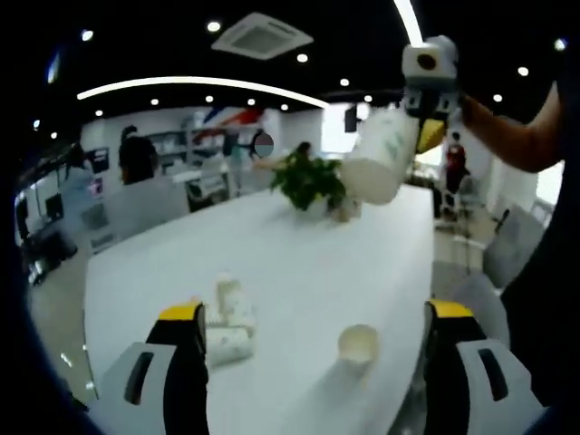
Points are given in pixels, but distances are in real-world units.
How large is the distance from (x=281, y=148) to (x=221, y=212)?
6.022 m

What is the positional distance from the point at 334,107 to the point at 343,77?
160.3cm

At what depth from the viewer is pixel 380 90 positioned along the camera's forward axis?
391.2cm

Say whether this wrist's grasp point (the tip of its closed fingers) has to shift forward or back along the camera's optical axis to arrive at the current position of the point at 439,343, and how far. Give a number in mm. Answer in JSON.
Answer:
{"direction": "back", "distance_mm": 67}

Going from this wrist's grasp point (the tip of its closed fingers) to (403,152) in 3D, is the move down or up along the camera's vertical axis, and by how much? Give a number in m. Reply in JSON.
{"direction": "up", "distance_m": 0.110}

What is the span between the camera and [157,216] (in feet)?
2.710

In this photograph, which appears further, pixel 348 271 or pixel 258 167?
pixel 258 167

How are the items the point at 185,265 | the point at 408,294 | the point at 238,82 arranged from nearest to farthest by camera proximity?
the point at 408,294, the point at 185,265, the point at 238,82

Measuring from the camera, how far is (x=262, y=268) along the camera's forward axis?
55.9 cm

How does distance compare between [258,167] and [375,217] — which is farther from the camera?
[258,167]

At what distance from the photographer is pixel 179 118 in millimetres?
3543

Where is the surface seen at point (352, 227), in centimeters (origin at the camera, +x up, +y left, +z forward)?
(-2.4, -18.3, 83.9)

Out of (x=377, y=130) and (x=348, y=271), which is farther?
(x=348, y=271)

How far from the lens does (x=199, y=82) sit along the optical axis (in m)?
2.454

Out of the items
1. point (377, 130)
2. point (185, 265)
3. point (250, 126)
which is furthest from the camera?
point (250, 126)

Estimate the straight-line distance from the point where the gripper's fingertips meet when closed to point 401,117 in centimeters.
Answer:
18.3

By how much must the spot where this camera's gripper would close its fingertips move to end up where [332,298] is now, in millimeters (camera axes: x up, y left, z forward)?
(-137, -56, 326)

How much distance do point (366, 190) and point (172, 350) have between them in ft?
0.579

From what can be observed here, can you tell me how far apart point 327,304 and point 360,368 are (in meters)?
0.200

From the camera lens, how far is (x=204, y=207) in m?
2.619

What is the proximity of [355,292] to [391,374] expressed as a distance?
244mm

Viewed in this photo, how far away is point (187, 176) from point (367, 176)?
3.174m

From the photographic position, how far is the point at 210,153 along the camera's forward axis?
14.873 feet

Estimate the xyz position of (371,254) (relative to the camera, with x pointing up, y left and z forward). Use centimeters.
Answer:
(-10.8, -20.8, 63.5)

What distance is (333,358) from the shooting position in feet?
0.964

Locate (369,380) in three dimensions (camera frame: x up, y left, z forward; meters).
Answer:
(-0.275, -0.103, 0.242)

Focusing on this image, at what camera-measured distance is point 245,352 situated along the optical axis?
274mm
